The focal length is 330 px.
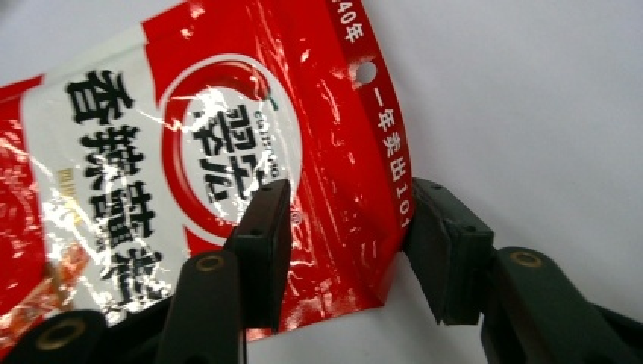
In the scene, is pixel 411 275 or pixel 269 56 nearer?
pixel 411 275

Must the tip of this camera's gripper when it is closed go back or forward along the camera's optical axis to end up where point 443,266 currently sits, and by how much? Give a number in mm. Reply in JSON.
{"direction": "back", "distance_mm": 37}

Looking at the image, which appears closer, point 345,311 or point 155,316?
point 155,316

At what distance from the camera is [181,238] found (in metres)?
0.138

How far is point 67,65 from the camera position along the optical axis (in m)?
0.172

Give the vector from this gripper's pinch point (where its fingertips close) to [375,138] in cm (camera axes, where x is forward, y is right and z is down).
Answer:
(0.9, 1.1, -2.3)

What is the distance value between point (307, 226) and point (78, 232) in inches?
3.94

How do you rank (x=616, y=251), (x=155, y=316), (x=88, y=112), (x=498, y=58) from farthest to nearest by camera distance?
1. (x=88, y=112)
2. (x=498, y=58)
3. (x=616, y=251)
4. (x=155, y=316)

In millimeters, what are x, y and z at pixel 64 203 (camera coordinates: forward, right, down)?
(144, -113, 10)

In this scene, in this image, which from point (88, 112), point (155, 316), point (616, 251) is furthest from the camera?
point (88, 112)

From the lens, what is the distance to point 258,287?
0.238 ft

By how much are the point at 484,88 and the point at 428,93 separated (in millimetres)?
21

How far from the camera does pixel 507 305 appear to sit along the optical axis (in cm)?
6.0

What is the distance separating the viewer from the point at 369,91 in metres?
0.125

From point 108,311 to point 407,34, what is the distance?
0.169 m

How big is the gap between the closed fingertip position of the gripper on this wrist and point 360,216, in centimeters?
1.2

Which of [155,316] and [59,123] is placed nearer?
[155,316]

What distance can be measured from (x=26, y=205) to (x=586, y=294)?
0.726ft

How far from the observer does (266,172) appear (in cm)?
13.7

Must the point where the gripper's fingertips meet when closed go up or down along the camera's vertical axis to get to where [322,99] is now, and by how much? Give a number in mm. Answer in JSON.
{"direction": "up", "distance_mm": 40}

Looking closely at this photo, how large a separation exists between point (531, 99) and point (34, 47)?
25.2cm

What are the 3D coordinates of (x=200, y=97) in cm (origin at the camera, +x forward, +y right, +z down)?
(14.8, -5.4, -3.8)

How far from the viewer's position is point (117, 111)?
0.153m

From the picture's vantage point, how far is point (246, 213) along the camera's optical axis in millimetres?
84

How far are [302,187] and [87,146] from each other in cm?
10.2

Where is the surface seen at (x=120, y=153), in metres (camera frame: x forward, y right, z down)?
(0.148, -0.090, -0.013)

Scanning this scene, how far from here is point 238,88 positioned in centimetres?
14.4
